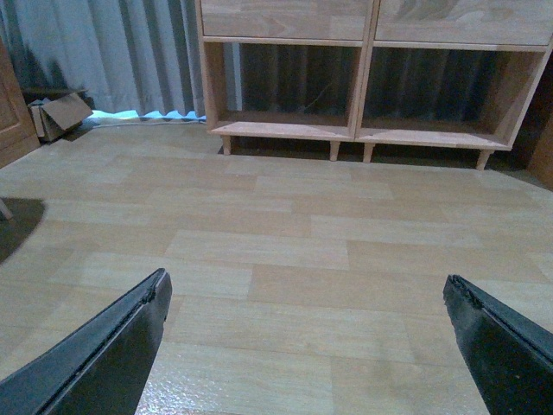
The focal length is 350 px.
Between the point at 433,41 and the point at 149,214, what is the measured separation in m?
1.11

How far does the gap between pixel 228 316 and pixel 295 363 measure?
180 millimetres

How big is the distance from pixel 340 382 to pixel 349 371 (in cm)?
3.0

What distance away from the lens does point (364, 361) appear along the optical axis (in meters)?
0.66

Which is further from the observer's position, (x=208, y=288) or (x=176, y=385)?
(x=208, y=288)

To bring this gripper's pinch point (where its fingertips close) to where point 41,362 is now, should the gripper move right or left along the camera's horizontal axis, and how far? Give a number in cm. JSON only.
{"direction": "left", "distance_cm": 5.4}

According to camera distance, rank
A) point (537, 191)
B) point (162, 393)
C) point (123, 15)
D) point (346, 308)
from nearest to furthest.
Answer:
point (162, 393) < point (346, 308) < point (537, 191) < point (123, 15)

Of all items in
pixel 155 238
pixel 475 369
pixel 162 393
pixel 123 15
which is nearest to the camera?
pixel 475 369

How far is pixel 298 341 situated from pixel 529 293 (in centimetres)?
57.5

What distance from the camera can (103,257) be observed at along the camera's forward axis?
89.1 cm

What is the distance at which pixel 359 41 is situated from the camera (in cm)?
120.2

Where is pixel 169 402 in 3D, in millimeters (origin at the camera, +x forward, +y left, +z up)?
(583, 181, -324)

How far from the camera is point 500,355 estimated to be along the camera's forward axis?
0.260 ft

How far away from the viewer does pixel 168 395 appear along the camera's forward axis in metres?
0.59

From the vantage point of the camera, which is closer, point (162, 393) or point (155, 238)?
point (162, 393)

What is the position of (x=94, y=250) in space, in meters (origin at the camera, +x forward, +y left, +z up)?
(0.913, 0.484, -0.102)

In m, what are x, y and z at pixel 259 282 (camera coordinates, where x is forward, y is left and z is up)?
(0.830, 0.040, -0.169)

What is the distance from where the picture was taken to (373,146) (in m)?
1.45

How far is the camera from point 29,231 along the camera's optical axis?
97.7cm

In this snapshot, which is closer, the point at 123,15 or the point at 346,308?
the point at 346,308

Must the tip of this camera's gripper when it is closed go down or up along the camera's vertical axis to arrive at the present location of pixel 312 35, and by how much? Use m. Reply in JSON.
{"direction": "up", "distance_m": 0.631}

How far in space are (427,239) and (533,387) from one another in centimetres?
99.3

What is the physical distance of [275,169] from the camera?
1.37 metres

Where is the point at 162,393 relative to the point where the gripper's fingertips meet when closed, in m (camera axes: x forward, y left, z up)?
(0.493, 0.207, -0.295)

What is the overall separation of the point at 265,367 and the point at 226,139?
3.446ft

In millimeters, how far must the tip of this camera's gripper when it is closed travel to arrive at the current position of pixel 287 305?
695

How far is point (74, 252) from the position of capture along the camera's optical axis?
2.971 ft
